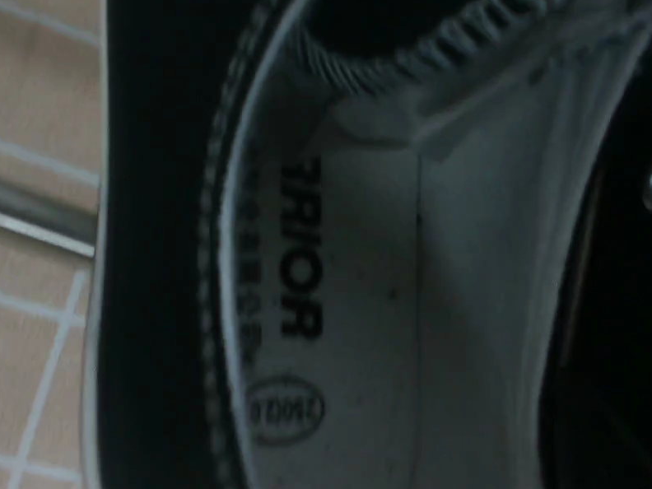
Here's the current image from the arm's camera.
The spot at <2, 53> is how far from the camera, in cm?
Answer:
22 cm
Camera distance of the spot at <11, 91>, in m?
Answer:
0.22 m
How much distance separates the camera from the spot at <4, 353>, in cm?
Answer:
21 cm
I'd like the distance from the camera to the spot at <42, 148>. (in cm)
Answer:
22 cm
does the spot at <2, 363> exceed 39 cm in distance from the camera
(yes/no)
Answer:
no
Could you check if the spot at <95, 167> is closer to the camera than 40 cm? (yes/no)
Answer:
yes
